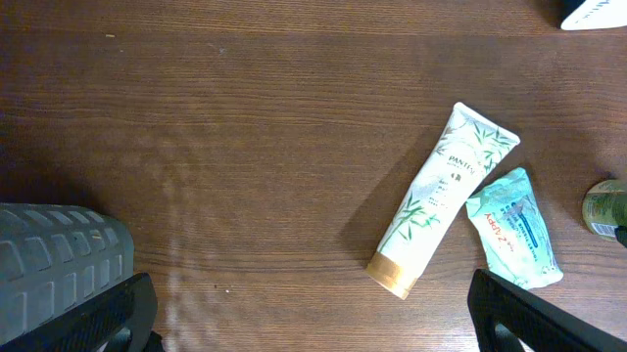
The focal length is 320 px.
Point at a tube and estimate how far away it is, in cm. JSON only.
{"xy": [475, 143], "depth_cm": 33.1}
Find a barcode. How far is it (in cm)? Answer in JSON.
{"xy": [603, 230], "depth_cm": 33.1}
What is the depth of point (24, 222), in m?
0.212
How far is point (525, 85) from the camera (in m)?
0.359
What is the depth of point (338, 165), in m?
0.355
